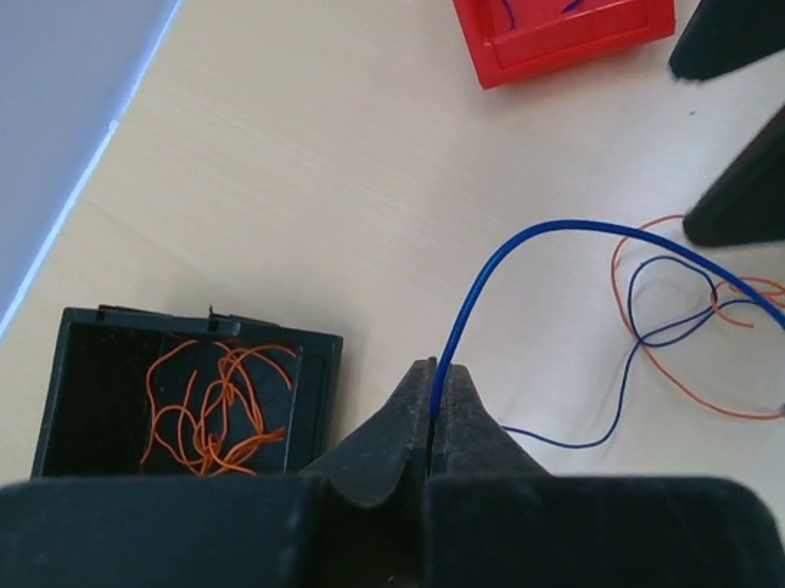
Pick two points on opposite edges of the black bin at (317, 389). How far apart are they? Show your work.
Real size ≈ 18.3 cm
Edges: (49, 389), (331, 408)
Size in pixels = √((331 − 49)² + (408 − 389)²) = 283 px
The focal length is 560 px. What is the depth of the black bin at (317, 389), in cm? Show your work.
Distance = focal length × real size / size in pixels = 560 × 18.3 / 283 = 36.2 cm
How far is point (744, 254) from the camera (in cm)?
32.3
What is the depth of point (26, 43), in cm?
41.0
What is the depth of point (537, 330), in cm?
35.2
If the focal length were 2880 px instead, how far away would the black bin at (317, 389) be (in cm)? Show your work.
Distance = focal length × real size / size in pixels = 2880 × 18.3 / 283 = 186.2 cm
